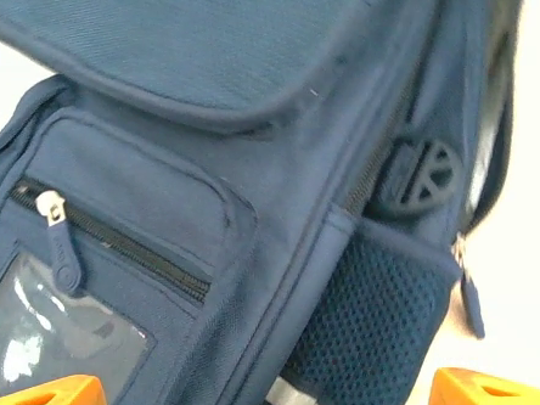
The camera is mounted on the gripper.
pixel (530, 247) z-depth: 0.191 m.
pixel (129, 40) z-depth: 0.204 m.
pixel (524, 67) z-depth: 0.217 m.
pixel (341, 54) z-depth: 0.172 m.
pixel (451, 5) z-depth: 0.176 m.
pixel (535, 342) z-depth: 0.180 m.
